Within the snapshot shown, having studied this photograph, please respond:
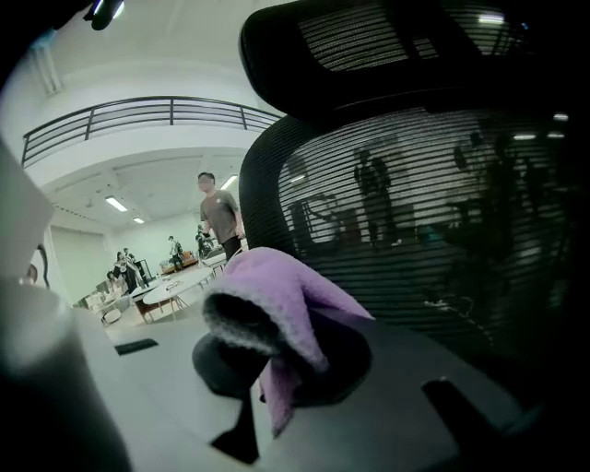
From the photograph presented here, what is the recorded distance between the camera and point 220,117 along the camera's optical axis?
209.8 cm

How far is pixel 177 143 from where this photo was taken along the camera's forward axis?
1.498 metres

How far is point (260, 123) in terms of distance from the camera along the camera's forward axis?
2740 millimetres

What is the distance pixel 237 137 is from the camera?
7.102ft

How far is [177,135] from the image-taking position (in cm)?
146.9

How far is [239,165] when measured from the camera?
347.7 cm

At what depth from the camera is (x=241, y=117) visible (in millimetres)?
2385

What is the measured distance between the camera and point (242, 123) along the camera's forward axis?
242.7 centimetres

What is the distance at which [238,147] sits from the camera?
2202 mm

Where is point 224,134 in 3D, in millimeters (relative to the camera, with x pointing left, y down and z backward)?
(1134, -1784, -1992)
